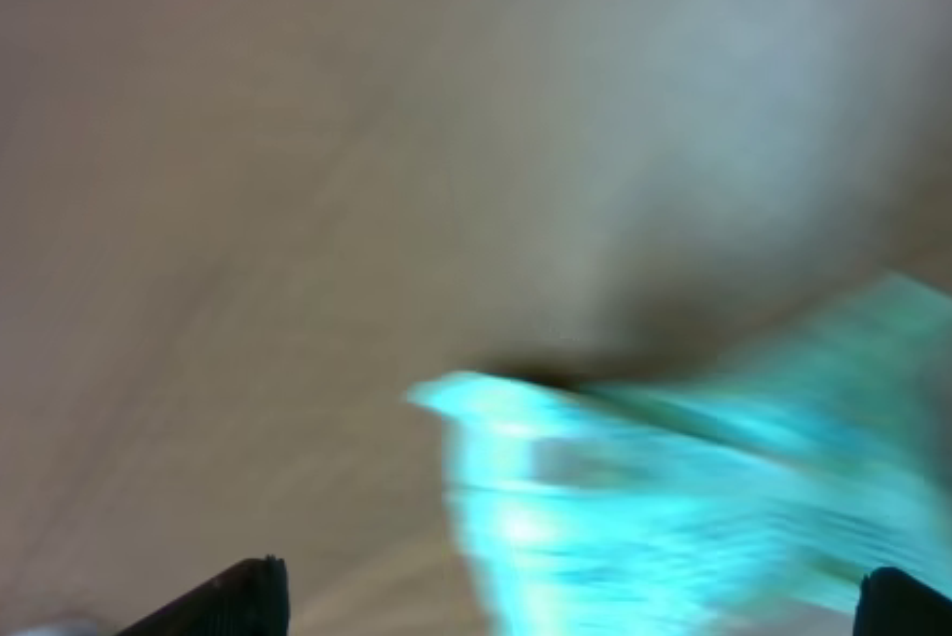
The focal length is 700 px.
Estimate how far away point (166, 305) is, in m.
0.24
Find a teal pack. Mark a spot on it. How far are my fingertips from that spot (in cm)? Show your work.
Where the fingertips would meet: pixel (571, 600), depth ≈ 9.5 cm
Teal pack: pixel (673, 507), depth ≈ 19.5 cm
Forward = object depth - fingertip depth = 19.5 - 9.5 = 10.0 cm
Right of the fingertips ≈ 2.8 cm
Down from the fingertips ≈ 1.1 cm
Straight-line distance = √(forward² + right² + down²) = √(10.0² + 2.8² + 1.1²) = 10.4 cm
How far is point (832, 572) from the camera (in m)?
0.18
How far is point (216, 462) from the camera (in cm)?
25.4
